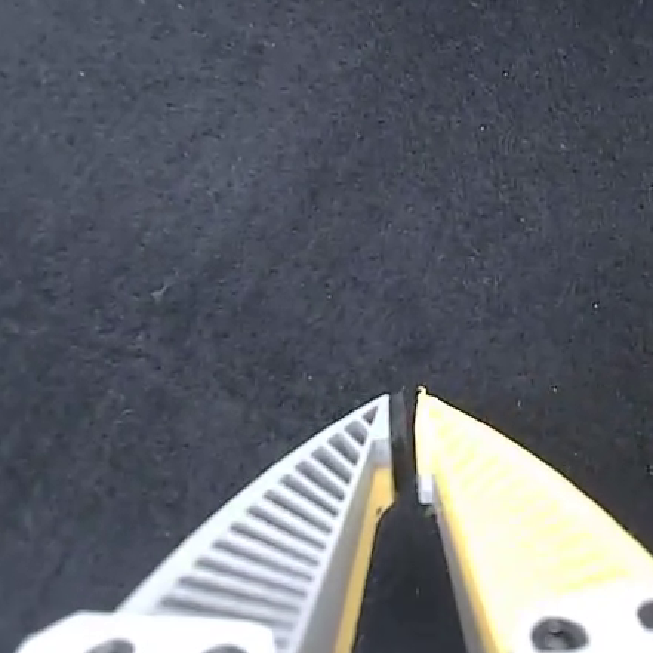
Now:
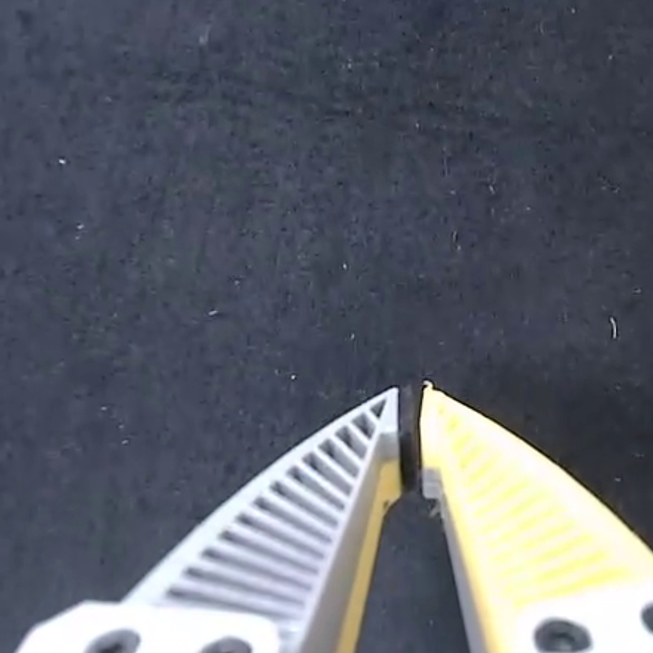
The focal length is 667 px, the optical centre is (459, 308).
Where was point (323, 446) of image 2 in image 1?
on the gripper
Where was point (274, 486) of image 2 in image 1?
on the gripper
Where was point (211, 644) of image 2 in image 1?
on the gripper
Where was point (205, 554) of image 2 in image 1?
on the gripper
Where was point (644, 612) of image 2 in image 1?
on the gripper
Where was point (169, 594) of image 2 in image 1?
on the gripper
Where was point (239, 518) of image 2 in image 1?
on the gripper
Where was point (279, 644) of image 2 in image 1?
on the gripper
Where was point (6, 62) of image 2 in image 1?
out of view
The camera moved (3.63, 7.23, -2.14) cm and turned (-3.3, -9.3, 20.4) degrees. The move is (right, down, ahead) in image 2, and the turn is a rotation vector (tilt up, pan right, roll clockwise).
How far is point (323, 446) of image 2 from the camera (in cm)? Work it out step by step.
Same point in image 1: it moves with the camera, so can't triangulate
Depth ≈ 11.4 cm
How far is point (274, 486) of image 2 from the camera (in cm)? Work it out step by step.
Same point in image 1: it moves with the camera, so can't triangulate
Depth ≈ 10.3 cm
